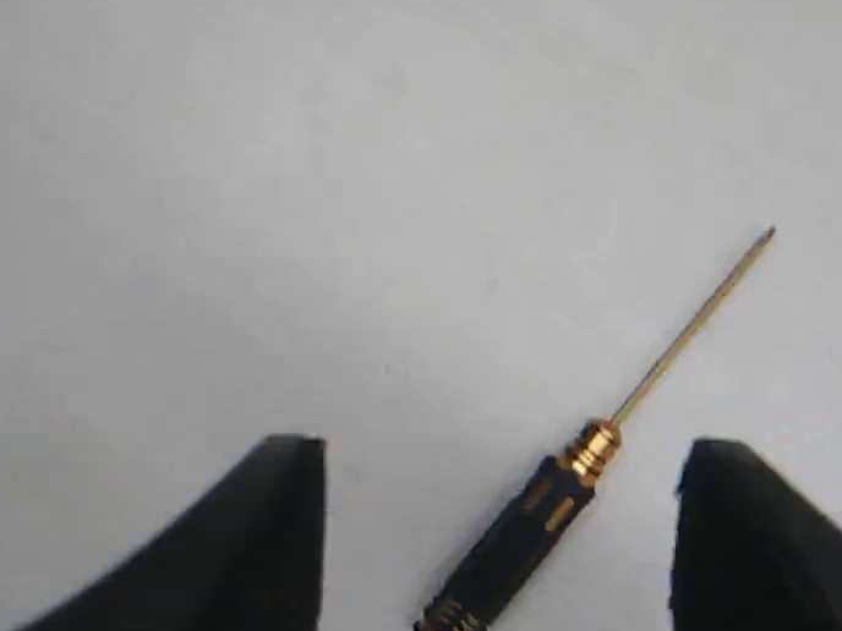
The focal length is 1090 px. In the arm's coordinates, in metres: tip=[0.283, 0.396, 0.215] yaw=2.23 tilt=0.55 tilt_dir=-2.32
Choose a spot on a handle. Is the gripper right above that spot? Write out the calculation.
Handle: at (515, 550)
Where the gripper would land: (552, 483)
Error right in the picture ≈ -0.011 m
Error up in the picture ≈ -0.021 m
Picture right, in the arm's axes = (cos(yaw), sin(yaw)) = (cos(2.23), sin(2.23)) = (-0.612, 0.790)
Picture up, in the arm's axes = (-sin(yaw), cos(yaw)) = (-0.790, -0.612)
Move = error right × picture right + error up × picture up = -0.011 × (-0.612, 0.790) + (-0.021) × (-0.790, -0.612) = (0.023, 0.004) m
Target = tip + move = (0.283, 0.396) + (0.023, 0.004) = (0.306, 0.400) m
Distance to move = √(0.023² + 0.004²) = 0.023 m
Lined up (within 0.02 m)? 0.023 ≥ 0.02, so no
